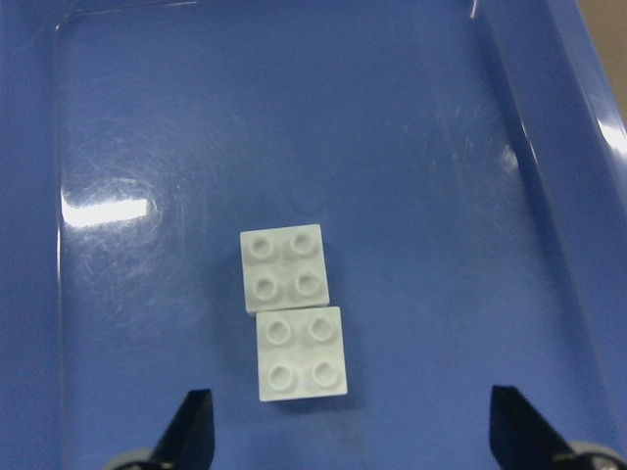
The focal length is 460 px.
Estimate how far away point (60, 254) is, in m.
0.20
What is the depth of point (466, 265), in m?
0.20
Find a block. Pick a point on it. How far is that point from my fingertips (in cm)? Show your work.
Where the fingertips would meet: pixel (349, 399), depth ≈ 16.0 cm
Block: pixel (299, 342), depth ≈ 17.0 cm
Forward = object depth - fingertip depth = 17.0 - 16.0 = 1.0 cm
Right of the fingertips ≈ -1.8 cm
Down from the fingertips ≈ -1.8 cm
Distance = √(forward² + right² + down²) = √(1.0² + (-1.8)² + (-1.8)²) = 2.7 cm
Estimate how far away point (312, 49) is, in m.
0.23
